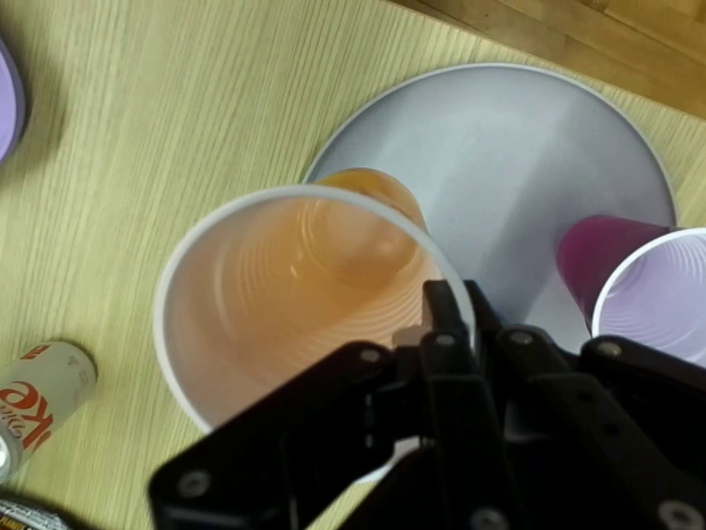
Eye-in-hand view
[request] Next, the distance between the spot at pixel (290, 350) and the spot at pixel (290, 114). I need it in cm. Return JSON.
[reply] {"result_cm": 21.1}
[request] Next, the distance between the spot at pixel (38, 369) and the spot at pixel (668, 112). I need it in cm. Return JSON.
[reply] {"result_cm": 45.2}
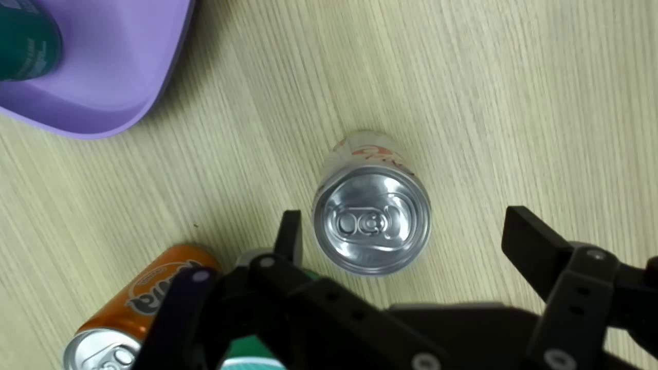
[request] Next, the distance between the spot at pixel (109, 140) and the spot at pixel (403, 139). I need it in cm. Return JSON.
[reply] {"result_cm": 21.5}
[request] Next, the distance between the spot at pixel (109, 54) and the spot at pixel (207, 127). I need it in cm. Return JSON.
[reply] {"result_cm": 8.2}
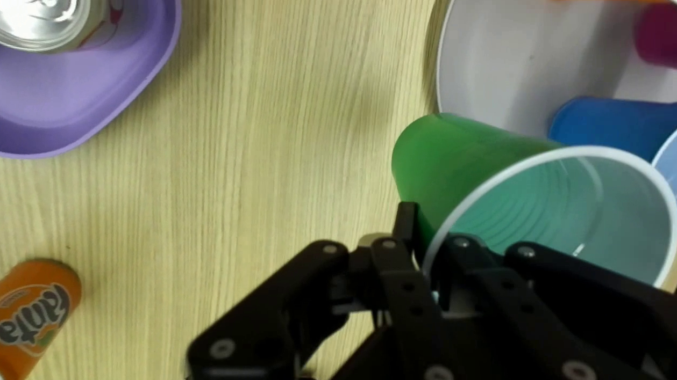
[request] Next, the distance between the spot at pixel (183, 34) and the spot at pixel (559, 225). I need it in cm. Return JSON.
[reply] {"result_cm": 27.0}
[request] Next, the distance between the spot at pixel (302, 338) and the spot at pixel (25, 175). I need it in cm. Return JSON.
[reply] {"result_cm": 30.0}
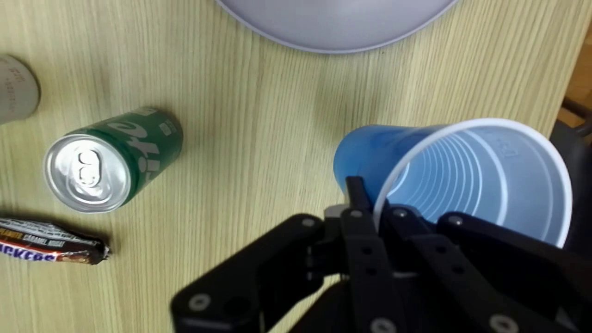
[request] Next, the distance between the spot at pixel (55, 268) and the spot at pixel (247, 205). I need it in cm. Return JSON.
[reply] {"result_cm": 21.9}
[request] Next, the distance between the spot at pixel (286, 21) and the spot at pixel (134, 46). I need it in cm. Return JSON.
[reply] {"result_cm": 13.1}
